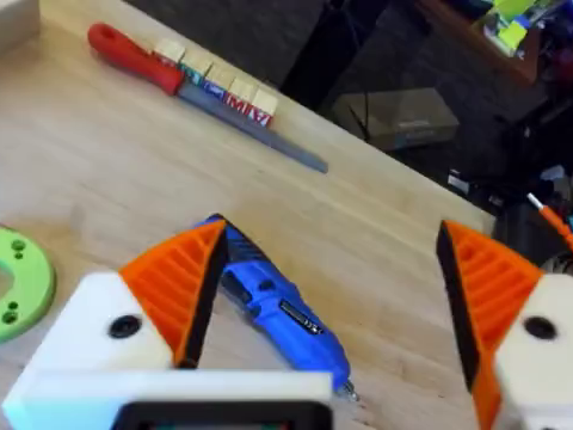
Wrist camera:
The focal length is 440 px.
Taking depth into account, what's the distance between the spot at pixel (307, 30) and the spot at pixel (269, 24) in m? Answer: 0.21 meters
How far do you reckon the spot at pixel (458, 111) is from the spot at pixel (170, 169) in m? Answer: 2.30 meters
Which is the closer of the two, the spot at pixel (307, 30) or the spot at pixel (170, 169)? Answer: the spot at pixel (170, 169)
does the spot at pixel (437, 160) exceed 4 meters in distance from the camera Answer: no
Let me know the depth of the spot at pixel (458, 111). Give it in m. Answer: 2.42 meters
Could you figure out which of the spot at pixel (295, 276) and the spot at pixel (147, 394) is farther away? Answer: the spot at pixel (295, 276)
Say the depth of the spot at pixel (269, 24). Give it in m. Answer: 2.08 meters
